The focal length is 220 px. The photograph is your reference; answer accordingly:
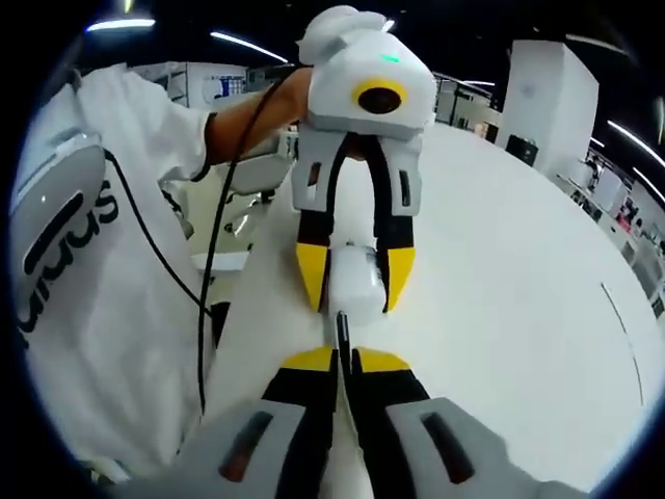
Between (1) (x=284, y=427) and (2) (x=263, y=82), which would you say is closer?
(1) (x=284, y=427)

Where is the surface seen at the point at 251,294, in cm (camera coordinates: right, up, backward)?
(-7.4, -3.4, -16.5)

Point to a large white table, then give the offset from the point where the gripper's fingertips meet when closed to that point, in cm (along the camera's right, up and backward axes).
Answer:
(520,270), offset (20.8, 3.3, -7.9)

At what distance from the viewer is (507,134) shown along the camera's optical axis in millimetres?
2144

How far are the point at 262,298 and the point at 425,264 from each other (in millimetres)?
154

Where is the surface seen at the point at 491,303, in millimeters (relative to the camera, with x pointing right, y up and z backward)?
(142, -48, -171)

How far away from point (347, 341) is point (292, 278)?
0.08 m

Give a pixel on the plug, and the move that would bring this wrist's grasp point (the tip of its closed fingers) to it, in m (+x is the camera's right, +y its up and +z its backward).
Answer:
(341, 327), offset (-0.013, 0.008, -0.004)

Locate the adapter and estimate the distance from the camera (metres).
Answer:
(353, 279), 0.142 metres

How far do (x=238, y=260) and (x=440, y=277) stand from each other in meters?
0.37

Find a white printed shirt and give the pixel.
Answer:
(83,291)

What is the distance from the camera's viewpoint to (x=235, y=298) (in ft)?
0.53

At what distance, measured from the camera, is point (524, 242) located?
0.26 metres

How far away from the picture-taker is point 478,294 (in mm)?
179

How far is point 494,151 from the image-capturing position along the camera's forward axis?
93.0cm

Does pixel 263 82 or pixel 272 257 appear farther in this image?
pixel 263 82

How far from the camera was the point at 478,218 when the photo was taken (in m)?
0.29

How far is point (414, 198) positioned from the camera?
0.14m

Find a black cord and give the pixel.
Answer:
(208, 260)

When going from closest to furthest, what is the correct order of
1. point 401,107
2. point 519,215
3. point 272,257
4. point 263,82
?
point 401,107 < point 272,257 < point 519,215 < point 263,82

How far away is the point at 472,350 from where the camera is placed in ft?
0.45

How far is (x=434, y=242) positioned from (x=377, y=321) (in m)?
0.13
